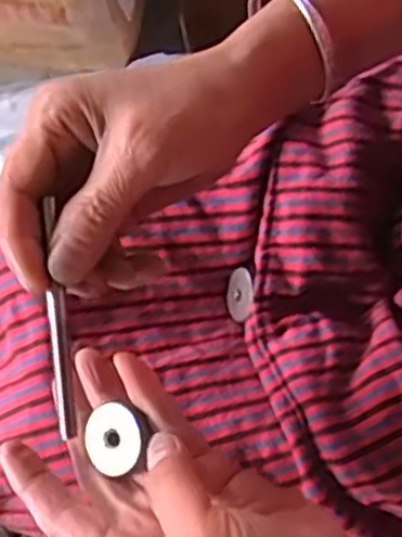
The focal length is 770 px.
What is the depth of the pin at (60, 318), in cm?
29.7
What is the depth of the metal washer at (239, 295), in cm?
43.9
